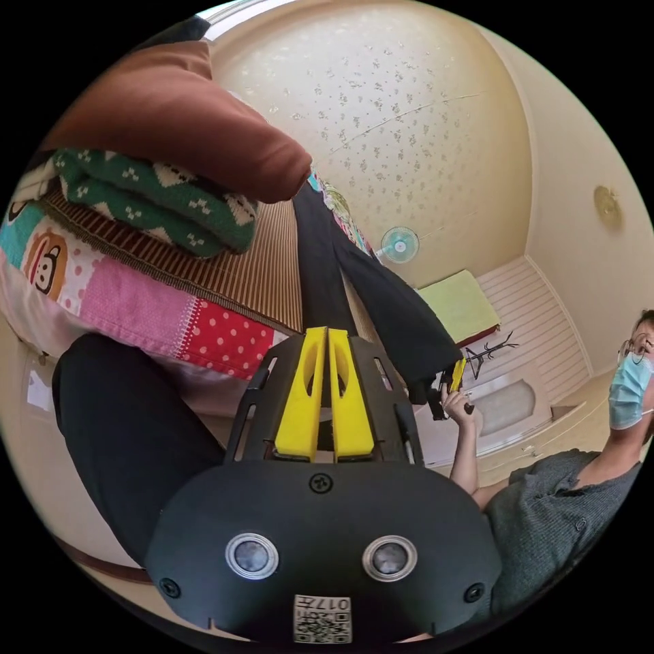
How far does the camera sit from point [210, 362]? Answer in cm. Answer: around 22.0 cm
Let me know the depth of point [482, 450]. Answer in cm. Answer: around 192.0 cm
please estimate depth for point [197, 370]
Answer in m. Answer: around 0.221 m
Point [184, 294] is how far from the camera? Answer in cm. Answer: around 19.3 cm
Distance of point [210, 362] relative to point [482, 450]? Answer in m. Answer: around 3.326 m
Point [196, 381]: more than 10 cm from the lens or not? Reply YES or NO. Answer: YES
